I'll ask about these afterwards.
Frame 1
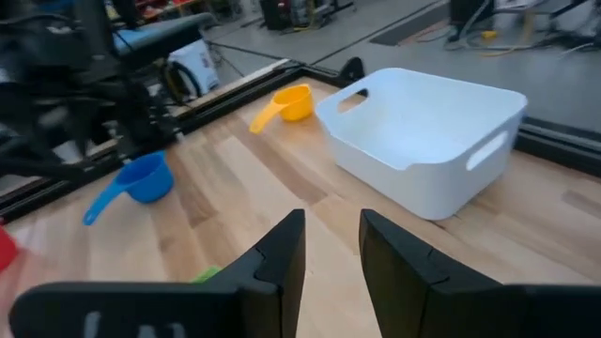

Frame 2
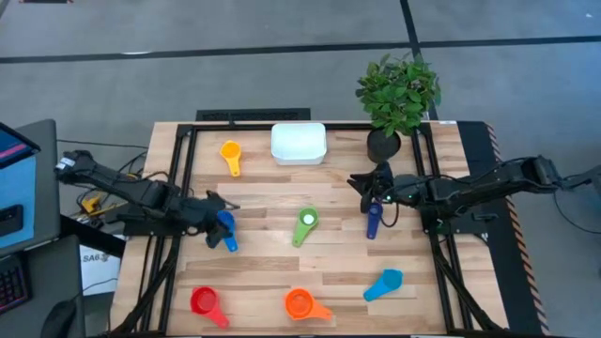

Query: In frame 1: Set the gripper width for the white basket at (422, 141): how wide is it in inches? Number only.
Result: 8.0
